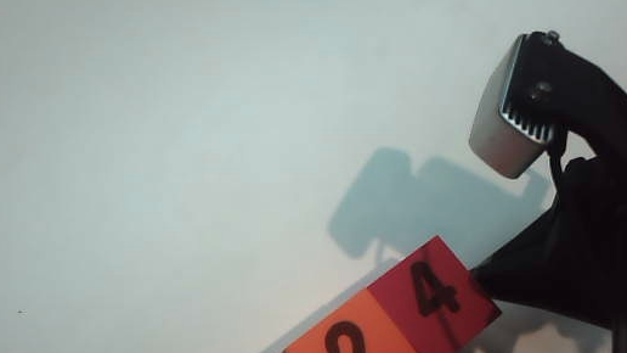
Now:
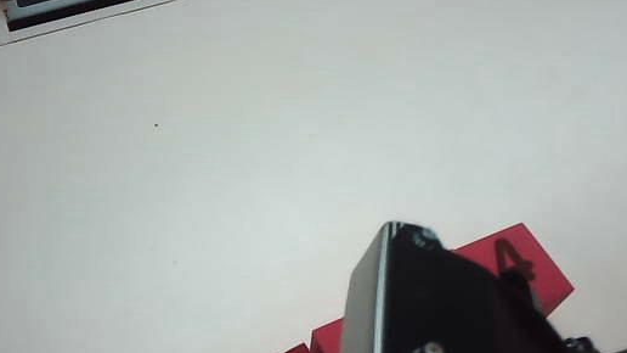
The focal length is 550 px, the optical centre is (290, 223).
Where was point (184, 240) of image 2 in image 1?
[19, 280]
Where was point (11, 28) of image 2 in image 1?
out of view
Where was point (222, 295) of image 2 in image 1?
[82, 351]
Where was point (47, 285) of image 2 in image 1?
out of view
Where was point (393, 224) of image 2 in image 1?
moved
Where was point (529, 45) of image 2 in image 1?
out of view
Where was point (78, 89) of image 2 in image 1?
out of view
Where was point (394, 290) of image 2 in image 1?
moved
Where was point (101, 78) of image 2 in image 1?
out of view
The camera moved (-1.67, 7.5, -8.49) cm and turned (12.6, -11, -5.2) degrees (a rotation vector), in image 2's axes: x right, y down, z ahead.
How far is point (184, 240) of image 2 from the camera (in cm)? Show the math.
In image 1: (19, 280)
Lens distortion: small
Corrected for the turn = (19, 280) rotated by (-12.6, 11, 5.2) degrees = (123, 378)
Parallax in y = 378 − 240 = 138 px
Pixels from centre = 378 − 223 = 155 px
Depth = (focal length × move down − pixels from centre × move ahead) / parallax = (550 × 7.5 − 155 × (-8.49)) / 138 = (4125 − (-1315.95)) / 138 = 5440.95 / 138 = 39.4 cm
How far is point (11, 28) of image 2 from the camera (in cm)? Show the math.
In image 1: out of view, so can't triangulate
Estimated depth ≈ 52.1 cm
